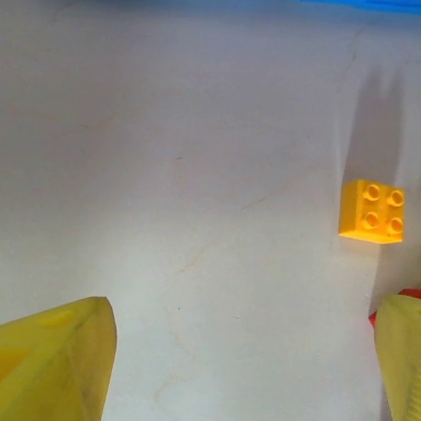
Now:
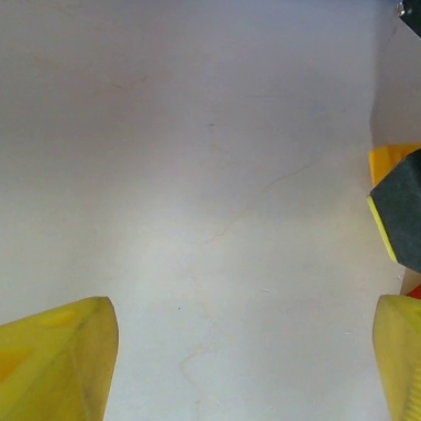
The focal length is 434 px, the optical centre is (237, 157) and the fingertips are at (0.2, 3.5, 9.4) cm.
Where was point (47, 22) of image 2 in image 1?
[15, 67]
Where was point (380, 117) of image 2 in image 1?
[345, 141]
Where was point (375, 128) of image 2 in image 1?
[341, 151]
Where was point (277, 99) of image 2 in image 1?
[245, 129]
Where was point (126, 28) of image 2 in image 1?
[93, 69]
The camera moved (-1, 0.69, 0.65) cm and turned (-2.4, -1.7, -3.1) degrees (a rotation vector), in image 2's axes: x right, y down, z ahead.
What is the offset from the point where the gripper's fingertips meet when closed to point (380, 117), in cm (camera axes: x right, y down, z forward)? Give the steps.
Match in image 1: (345, 141)
Lens distortion: small
Corrected for the turn = (345, 141) rotated by (2.4, 1.7, 3.1) degrees = (360, 129)
Shift in x = 360 - 380 = -20 px
Pixels from centre = 360 - 237 = 123 px
Depth = (focal length × move right - pixels from centre × move ahead) / shift = (434 × (-1) - 123 × 0.65) / (-20) = (-434 - 79.95) / (-20) = -513.95 / (-20) = 25.7 cm
Right of the camera = (x - centre x) × depth / focal length = (380 - 237) × 25.7 / 434 = 8.5 cm
Down from the camera = (y - centre y) × depth / focal length = (117 - 157) × 25.7 / 434 = -2.4 cm
Offset = (right, down, depth) - fingertips = (8.5, -2.4, 25.7) - (0.2, 3.5, 9.4) = (8.3, -5.9, 16.3) cm
Is that point where the fingertips would close? no
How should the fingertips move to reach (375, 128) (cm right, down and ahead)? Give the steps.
Match in image 1: (341, 151)
Lens distortion: small
Corrected for the turn = (341, 151) rotated by (2.4, 1.7, 3.1) degrees = (356, 139)
Shift in x = 356 - 375 = -19 px
Pixels from centre = 356 - 237 = 119 px
Depth = (focal length × move right - pixels from centre × move ahead) / shift = (434 × (-1) - 119 × 0.65) / (-19) = (-434 - 77.35) / (-19) = -511.35 / (-19) = 26.9 cm
Right of the camera = (x - centre x) × depth / focal length = (375 - 237) × 26.9 / 434 = 8.6 cm
Down from the camera = (y - centre y) × depth / focal length = (128 - 157) × 26.9 / 434 = -1.8 cm
Offset = (right, down, depth) - fingertips = (8.6, -1.8, 26.9) - (0.2, 3.5, 9.4) = (8.4, -5.3, 17.5) cm
Is that point where the fingertips would close? no
